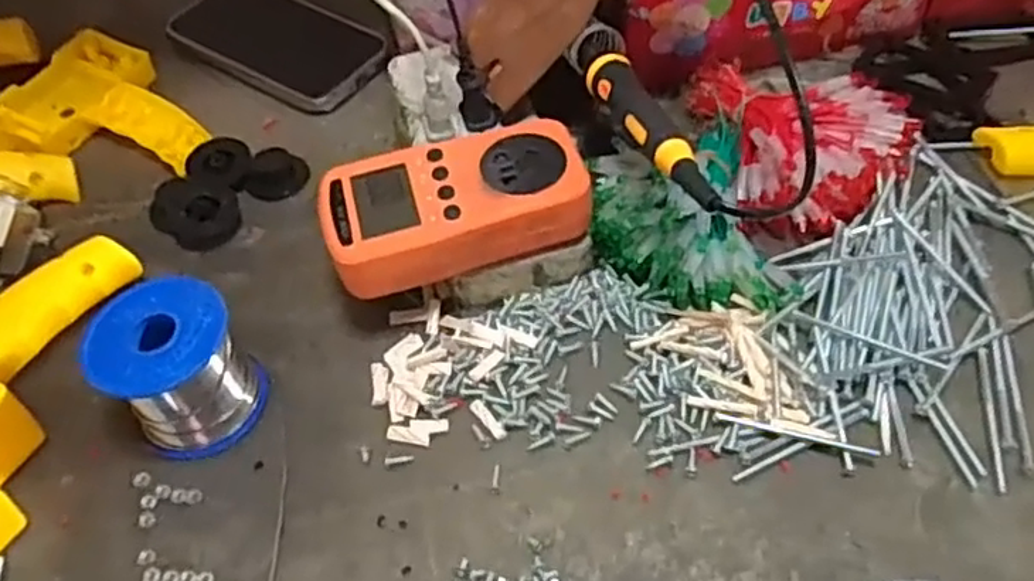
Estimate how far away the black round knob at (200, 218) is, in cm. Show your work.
Edges: (148, 214), (241, 214)
Actual size ≈ 5.5 cm
Size in the image = 241 − 148 = 93 px
Focal length ≈ 830 px
Distance = focal length × actual size ÷ size in the image = 830 × 5.5 ÷ 93 = 49.1 cm
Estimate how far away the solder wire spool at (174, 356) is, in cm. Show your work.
Edges: (113, 298), (249, 432)
Actual size ≈ 8.9 cm
Size in the image = √((249 − 113)² + (432 − 298)²) = 191 px
Distance = focal length × actual size ÷ size in the image = 830 × 8.9 ÷ 191 = 38.7 cm
